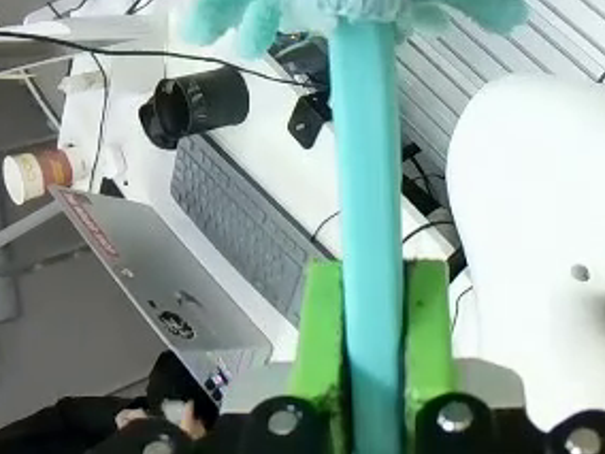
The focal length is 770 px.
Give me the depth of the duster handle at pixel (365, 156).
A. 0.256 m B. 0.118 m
B. 0.118 m
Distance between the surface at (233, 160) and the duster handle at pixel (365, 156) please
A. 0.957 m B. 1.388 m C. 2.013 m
A. 0.957 m
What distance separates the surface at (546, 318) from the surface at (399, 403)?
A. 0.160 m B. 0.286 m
B. 0.286 m
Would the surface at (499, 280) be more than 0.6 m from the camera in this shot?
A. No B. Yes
A. No
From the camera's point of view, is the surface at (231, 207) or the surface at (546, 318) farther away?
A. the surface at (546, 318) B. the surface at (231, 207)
B. the surface at (231, 207)
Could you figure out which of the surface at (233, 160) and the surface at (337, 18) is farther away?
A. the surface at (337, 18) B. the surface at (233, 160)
B. the surface at (233, 160)
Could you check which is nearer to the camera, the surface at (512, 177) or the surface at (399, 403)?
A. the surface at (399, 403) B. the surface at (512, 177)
A. the surface at (399, 403)
